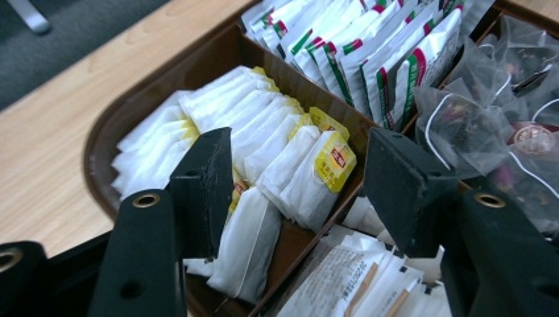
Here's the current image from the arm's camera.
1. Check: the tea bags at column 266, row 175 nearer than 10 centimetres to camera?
No
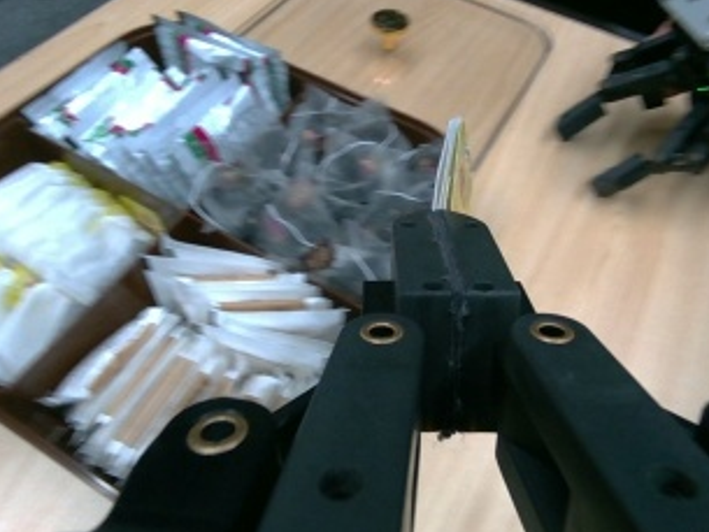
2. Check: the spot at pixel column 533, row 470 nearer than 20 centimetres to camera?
Yes
